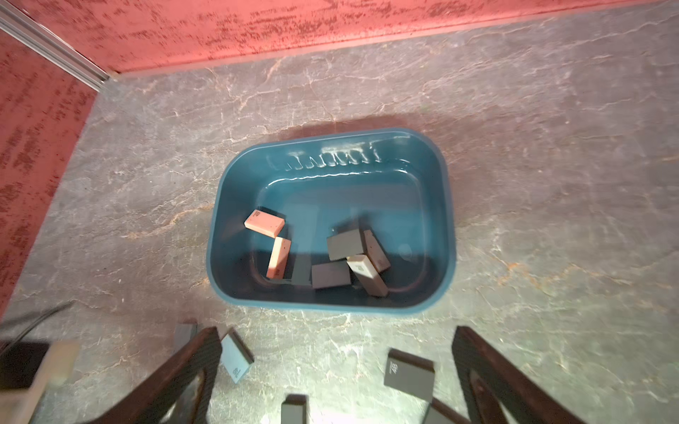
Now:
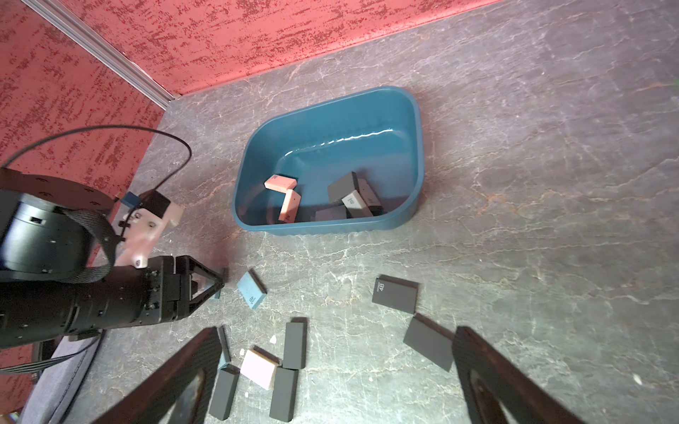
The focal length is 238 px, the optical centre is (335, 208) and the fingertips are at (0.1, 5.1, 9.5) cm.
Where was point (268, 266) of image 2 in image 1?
[253, 327]
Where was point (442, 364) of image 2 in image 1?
out of view
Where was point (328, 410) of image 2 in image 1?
out of view
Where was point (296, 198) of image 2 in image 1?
[286, 245]
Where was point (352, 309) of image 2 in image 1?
[359, 388]
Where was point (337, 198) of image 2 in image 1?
[340, 256]
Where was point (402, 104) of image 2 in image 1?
[422, 151]
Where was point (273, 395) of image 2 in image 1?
out of view
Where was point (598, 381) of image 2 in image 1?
out of view
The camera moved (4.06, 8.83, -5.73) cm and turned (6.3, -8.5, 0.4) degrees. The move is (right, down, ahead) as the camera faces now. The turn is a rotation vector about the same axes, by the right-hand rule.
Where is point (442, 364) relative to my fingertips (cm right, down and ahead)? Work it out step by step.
Match in image 1: out of view, so can't triangulate
Depth by eye ≈ 21.7 cm
Right of the camera ≈ 9.8 cm
Down from the camera ≈ 13.3 cm
From the fingertips = (right, down, depth) - fingertips = (9.8, 13.3, 21.7) - (0.1, 5.1, 9.5) = (9.7, 8.2, 12.2) cm
Between the fingers? no
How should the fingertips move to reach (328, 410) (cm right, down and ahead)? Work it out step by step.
Match in image 1: out of view, so can't triangulate
Depth by eye ≈ 24.7 cm
Right of the camera ≈ -0.7 cm
Down from the camera ≈ 19.6 cm
From the fingertips = (right, down, depth) - fingertips = (-0.7, 19.6, 24.7) - (0.1, 5.1, 9.5) = (-0.8, 14.5, 15.2) cm
Between the fingers? no
